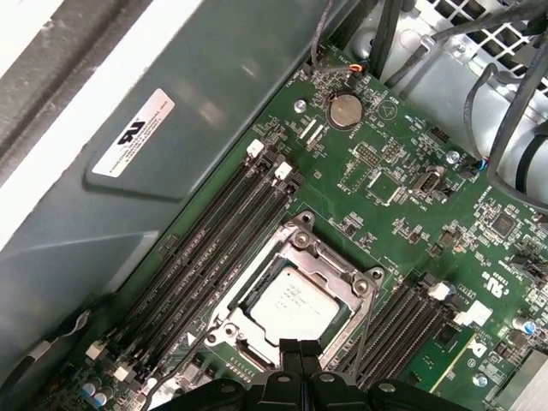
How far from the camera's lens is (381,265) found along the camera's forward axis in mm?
211

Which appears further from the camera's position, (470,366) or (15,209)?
(470,366)

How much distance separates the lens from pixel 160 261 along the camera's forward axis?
208mm

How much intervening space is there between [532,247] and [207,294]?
0.206 meters

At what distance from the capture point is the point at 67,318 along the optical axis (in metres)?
0.175

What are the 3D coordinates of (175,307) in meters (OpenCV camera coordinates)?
(-0.060, 0.059, 0.205)

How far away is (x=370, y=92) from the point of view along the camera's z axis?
0.696 feet

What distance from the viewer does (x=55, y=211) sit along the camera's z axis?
90 mm

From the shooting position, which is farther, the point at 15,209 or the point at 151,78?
the point at 151,78

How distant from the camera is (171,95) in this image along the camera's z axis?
10.2 centimetres

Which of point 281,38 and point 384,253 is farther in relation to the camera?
point 384,253

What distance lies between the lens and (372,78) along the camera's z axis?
0.212 meters

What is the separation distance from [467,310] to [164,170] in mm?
199

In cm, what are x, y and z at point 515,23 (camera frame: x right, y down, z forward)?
(13.7, -10.6, 19.0)

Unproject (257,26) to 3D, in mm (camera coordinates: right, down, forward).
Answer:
(-6, -67, 123)

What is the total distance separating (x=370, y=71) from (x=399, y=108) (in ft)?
0.107

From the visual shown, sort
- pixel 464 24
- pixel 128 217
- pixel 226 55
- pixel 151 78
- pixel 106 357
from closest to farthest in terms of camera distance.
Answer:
pixel 151 78 → pixel 226 55 → pixel 128 217 → pixel 106 357 → pixel 464 24

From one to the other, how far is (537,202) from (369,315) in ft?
0.412

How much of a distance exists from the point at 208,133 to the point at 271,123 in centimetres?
6.1

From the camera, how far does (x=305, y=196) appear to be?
211 millimetres

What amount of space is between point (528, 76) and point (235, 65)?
0.127 meters

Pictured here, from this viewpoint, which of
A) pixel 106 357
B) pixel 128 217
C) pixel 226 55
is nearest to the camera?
pixel 226 55

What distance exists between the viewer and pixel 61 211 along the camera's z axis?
0.093 metres
